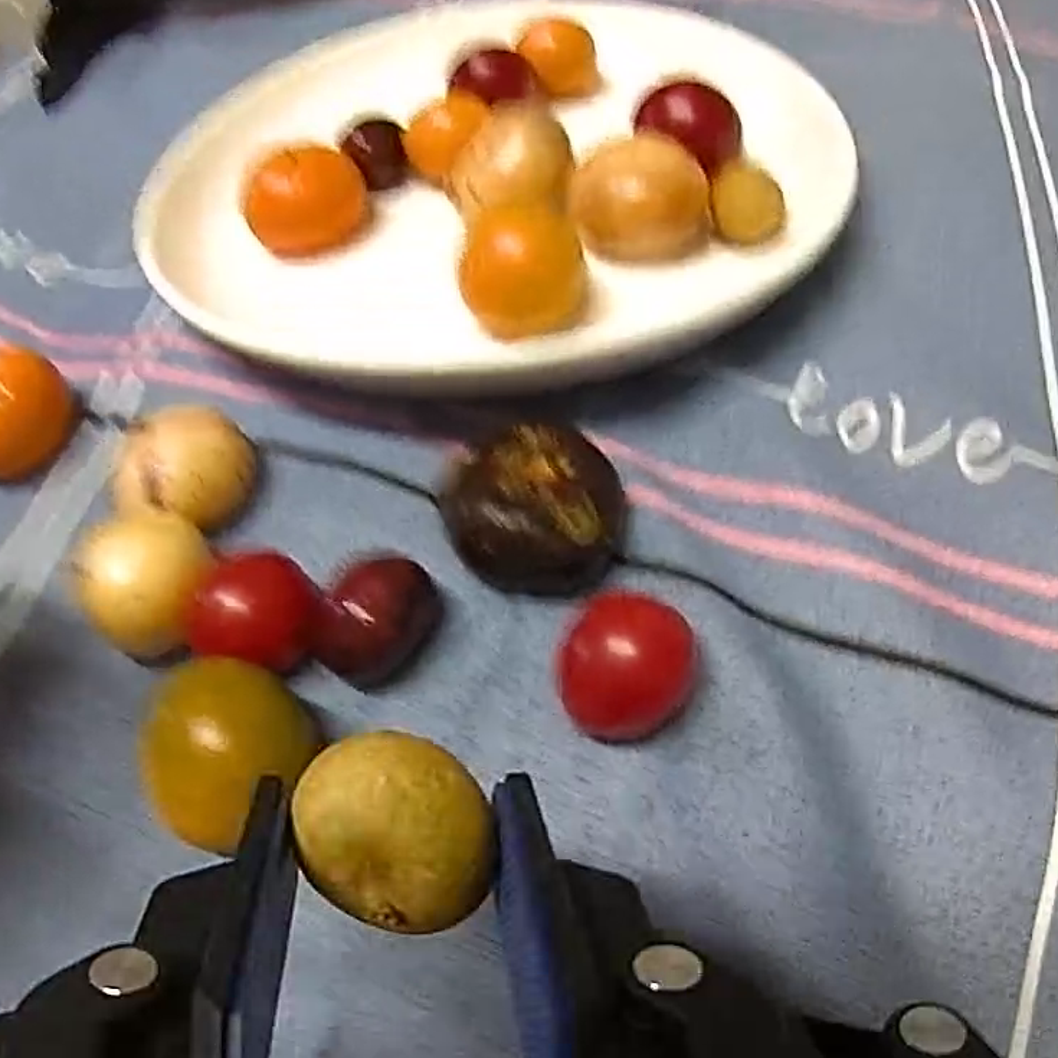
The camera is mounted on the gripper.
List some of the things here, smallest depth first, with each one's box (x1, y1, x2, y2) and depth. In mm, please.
pale yellow fruit: [291, 731, 494, 934], 104 mm
red tomato: [556, 592, 697, 741], 177 mm
red tomato: [186, 551, 321, 674], 206 mm
pale yellow fruit: [71, 511, 213, 661], 210 mm
pale yellow fruit: [112, 406, 258, 531], 235 mm
pale yellow fruit: [448, 104, 573, 219], 259 mm

